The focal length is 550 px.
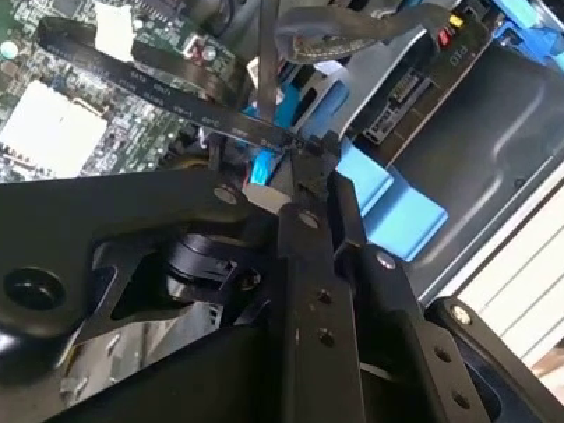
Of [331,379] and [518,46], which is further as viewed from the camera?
[518,46]

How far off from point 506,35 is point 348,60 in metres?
0.062

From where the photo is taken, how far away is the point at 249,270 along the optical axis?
0.367 feet

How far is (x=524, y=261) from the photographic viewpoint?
438 millimetres

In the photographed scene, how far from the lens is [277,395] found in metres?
0.070

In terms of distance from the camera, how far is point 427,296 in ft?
0.725

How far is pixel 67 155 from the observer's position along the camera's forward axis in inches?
12.14

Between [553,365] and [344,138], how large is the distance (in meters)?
0.638

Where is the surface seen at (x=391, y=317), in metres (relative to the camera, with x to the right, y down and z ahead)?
(0.020, 0.019, 0.100)

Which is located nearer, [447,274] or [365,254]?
[365,254]

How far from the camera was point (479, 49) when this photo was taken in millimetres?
190

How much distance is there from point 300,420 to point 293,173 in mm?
80

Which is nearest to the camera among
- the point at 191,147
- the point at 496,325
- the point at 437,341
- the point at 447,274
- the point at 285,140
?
the point at 437,341

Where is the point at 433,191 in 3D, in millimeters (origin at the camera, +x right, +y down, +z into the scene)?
(70, -9, 253)

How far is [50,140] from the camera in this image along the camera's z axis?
0.992 feet

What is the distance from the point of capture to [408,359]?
0.089 metres

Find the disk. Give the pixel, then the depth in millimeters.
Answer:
[412,97], 193 millimeters

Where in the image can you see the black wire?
[148, 77]

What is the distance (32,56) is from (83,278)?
9.94 inches
